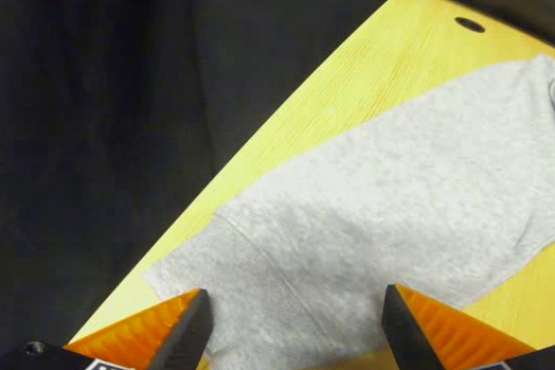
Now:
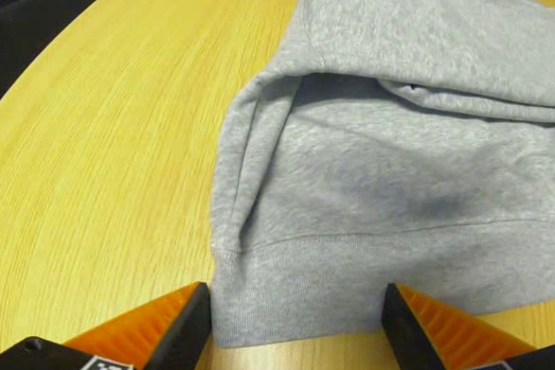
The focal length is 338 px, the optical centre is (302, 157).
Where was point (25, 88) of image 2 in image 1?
[354, 73]
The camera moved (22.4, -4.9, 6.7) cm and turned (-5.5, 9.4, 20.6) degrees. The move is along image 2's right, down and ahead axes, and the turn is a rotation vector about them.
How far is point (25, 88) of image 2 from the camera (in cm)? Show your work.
Same point in image 1: (354, 73)
Lens distortion: too large to triangulate
Estimated depth ≈ 23.9 cm
